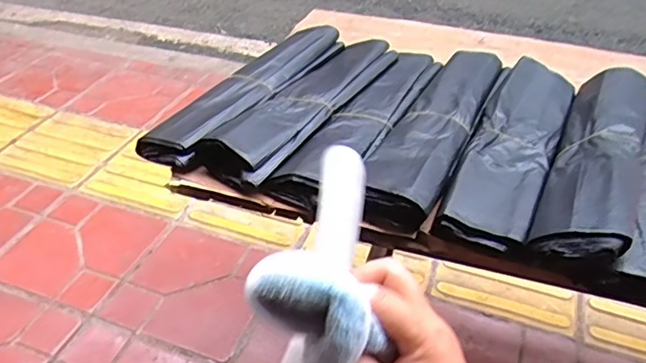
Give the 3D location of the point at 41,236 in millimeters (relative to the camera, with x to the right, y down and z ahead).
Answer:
(-644, 126, 1270)

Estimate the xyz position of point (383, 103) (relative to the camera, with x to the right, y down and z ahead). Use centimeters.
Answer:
(7.6, -9.7, 68.9)

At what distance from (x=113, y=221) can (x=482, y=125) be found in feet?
3.20

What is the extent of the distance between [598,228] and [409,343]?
0.24 m

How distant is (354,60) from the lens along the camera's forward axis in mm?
773

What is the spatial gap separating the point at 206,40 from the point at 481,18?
111.0cm

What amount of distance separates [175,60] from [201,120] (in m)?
1.42

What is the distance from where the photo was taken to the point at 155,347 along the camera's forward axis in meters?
1.07

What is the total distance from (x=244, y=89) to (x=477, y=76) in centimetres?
29.8

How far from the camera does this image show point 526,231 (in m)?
0.50

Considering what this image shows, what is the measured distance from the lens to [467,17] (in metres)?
2.28

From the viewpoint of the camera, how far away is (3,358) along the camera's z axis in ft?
3.37

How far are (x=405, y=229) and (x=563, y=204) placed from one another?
5.71 inches

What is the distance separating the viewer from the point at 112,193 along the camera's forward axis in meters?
1.42

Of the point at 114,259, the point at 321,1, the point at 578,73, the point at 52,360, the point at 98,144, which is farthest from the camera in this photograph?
the point at 321,1

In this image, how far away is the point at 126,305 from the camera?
1129mm

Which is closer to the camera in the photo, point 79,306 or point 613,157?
point 613,157

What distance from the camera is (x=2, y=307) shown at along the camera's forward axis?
3.649ft

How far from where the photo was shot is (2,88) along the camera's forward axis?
5.911 feet

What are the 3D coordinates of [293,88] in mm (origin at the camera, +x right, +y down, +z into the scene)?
(-38, -119, 714)

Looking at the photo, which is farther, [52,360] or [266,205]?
[52,360]

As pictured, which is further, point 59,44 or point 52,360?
point 59,44

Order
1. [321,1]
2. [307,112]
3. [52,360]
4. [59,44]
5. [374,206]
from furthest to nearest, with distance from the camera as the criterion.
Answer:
[321,1] > [59,44] > [52,360] > [307,112] > [374,206]
